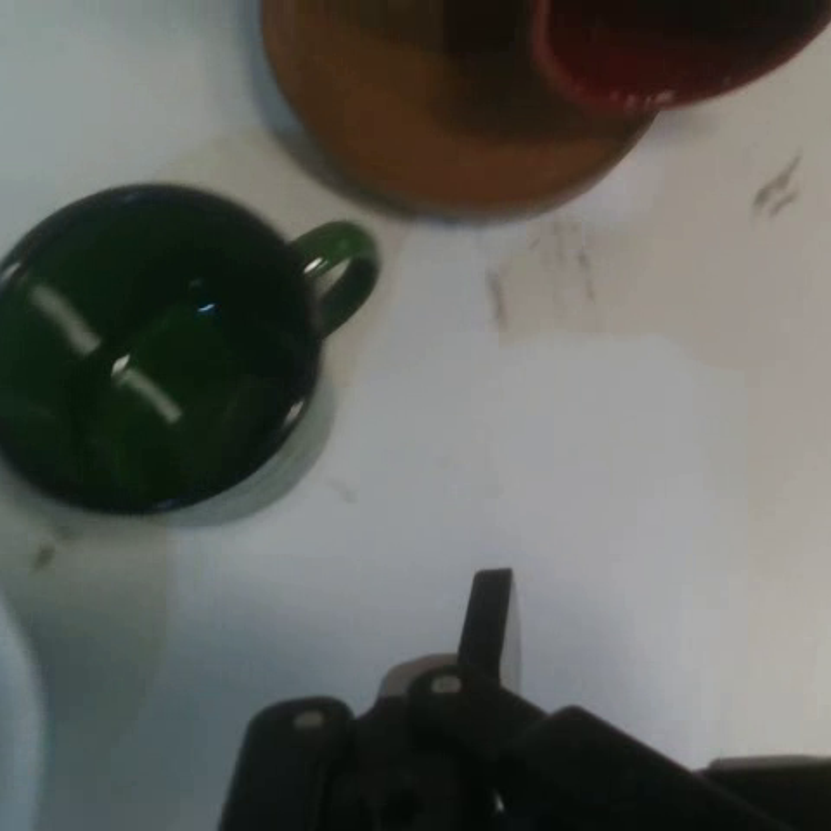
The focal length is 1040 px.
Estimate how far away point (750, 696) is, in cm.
33.4
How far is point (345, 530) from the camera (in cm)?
33.1
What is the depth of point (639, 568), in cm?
33.8
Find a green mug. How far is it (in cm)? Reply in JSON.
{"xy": [160, 348], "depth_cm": 32.9}
